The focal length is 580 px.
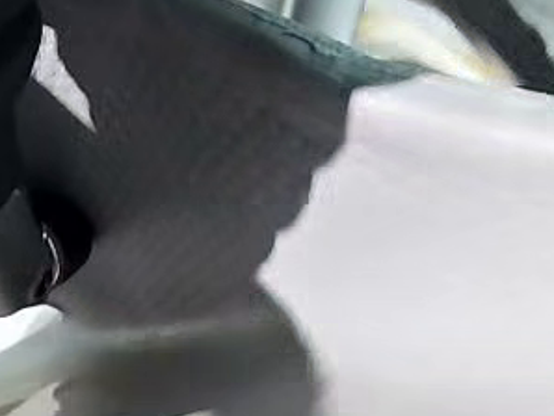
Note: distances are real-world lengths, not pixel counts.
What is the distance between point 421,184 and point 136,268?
0.159ft

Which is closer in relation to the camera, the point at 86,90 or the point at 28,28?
the point at 28,28

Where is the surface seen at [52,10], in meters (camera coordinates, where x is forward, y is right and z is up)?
(0.084, -0.034, 0.030)

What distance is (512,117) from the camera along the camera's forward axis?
96 mm

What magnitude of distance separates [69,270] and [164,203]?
0.02 metres

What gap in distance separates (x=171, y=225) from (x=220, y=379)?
27 mm

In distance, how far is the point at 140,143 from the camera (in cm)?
9.3

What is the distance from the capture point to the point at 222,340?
0.10m

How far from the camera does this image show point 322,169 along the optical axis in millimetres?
95

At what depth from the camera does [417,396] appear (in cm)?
10.0

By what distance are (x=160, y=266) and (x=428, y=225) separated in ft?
0.15

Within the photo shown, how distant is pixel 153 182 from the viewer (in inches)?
3.74

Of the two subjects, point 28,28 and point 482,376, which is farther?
point 482,376

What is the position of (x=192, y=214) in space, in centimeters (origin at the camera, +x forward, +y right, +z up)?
(9.7, -1.4, -0.1)

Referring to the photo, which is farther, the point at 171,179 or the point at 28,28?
the point at 171,179

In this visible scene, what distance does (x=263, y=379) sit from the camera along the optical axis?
9.9 cm

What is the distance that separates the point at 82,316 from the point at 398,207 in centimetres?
5.9

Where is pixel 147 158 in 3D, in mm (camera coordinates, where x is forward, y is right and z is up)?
(94, -21, 8)

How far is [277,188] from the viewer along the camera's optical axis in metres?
0.10

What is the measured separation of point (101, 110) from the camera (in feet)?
0.30
